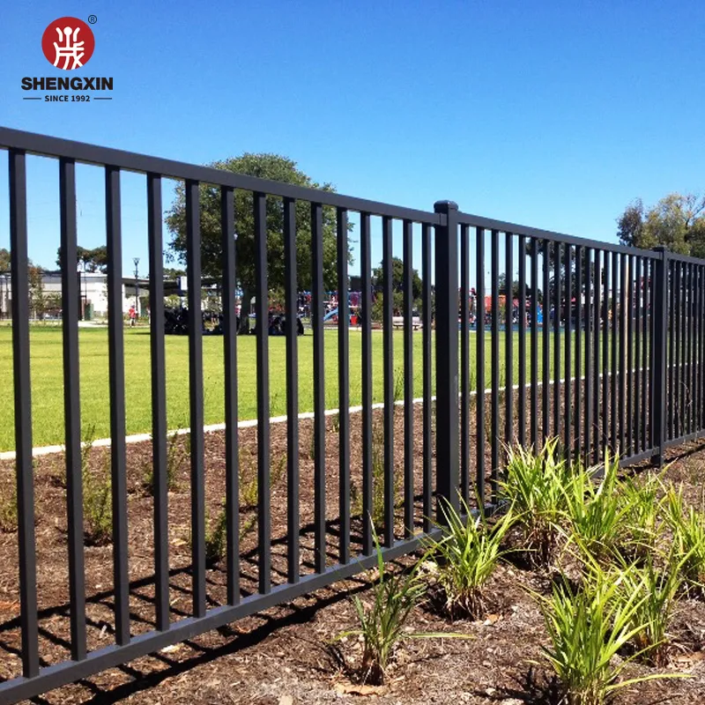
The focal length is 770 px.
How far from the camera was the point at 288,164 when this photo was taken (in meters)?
52.7

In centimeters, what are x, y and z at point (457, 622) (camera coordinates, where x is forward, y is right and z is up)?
(330, 45, -115)

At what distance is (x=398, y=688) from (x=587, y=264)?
3.64 m

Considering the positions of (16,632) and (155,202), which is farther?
(16,632)

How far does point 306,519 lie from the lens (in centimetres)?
455

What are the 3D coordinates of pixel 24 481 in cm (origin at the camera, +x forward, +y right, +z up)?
(227, -96, -38)

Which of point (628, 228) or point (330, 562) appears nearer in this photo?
point (330, 562)

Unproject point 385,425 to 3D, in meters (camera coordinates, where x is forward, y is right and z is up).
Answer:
(3.71, 0.16, -0.35)

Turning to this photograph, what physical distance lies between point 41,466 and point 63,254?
3.32 m

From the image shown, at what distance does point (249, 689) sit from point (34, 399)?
27.8 feet

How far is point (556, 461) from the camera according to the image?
519 cm

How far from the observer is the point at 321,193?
3244 millimetres

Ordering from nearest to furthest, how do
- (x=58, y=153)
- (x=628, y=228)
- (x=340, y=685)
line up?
1. (x=58, y=153)
2. (x=340, y=685)
3. (x=628, y=228)

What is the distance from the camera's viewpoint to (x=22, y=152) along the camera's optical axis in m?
2.23

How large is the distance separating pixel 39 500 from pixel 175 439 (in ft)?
2.93

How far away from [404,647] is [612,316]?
12.3 ft

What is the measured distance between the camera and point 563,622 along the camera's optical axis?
8.55ft

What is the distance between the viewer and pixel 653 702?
2.68 m

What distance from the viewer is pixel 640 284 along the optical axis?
21.0ft

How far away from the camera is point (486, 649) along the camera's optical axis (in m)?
3.03

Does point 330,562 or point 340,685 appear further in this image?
point 330,562

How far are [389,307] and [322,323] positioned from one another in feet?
1.55

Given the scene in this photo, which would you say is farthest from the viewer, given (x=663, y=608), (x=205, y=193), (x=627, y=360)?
(x=205, y=193)
